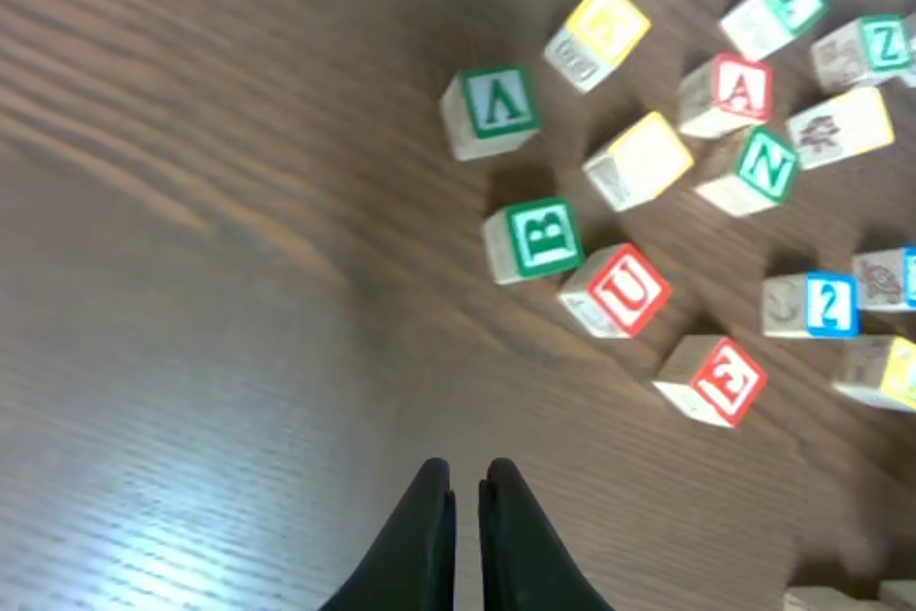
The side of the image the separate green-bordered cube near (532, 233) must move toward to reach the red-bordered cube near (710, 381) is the right.
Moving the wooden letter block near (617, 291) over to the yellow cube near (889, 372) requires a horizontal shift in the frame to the right.
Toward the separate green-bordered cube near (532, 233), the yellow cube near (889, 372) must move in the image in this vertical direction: up.
